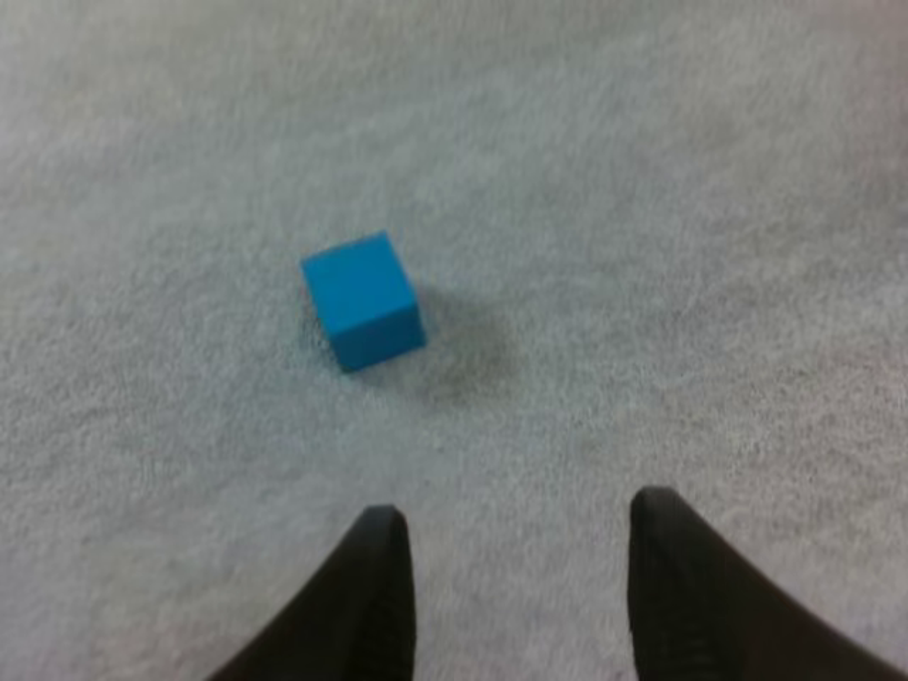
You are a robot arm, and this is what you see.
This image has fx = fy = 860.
> Give me the width of the blue cube, please.
To fit around the blue cube, the fingers should spread 4 cm.
> Distance of the blue cube from the lens?
Seen from the camera, the blue cube lies at a depth of 33 cm.
